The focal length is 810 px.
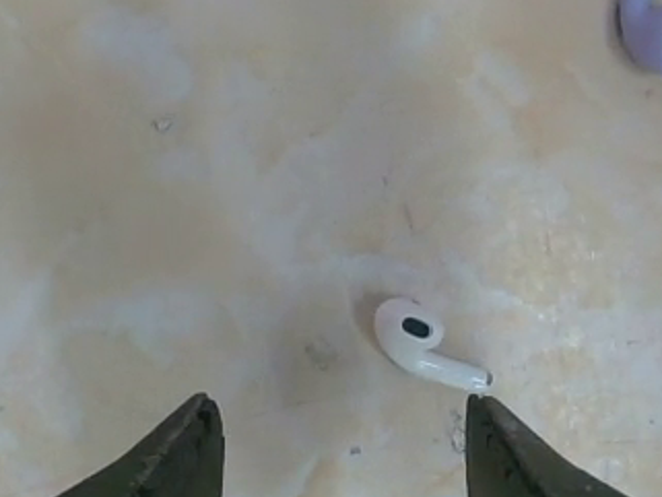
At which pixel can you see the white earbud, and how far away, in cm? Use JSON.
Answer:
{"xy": [423, 341], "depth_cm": 18.6}

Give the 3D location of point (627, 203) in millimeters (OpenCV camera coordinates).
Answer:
(70, -11, 191)

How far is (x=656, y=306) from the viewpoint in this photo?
0.633 ft

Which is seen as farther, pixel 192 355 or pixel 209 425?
pixel 192 355

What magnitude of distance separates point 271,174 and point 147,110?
0.03 meters

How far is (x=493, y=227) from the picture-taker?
0.618ft

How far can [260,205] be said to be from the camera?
0.18 m

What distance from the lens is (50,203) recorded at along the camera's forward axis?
0.586 feet

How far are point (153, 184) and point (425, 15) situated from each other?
0.07 metres

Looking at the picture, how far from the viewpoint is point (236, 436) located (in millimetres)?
184

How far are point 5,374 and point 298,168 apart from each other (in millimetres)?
80

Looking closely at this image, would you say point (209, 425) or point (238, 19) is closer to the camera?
point (209, 425)

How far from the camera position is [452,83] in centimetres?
18.6

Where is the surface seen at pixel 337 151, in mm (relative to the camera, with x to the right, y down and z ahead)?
(1, -22, 184)

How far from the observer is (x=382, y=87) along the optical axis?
0.18 metres

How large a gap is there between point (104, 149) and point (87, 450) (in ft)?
0.22

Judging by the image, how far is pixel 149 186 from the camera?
18.1cm
